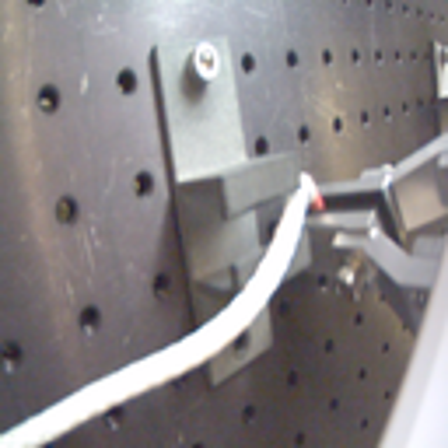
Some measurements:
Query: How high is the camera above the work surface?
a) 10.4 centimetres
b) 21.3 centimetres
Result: a
